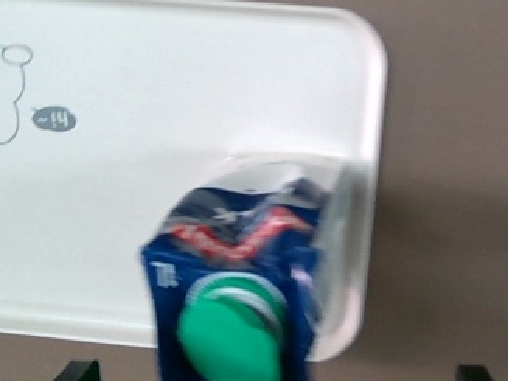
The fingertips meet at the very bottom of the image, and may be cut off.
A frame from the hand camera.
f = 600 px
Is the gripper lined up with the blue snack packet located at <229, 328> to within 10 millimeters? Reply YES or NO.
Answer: NO
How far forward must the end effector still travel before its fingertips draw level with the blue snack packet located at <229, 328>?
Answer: 1.5 inches
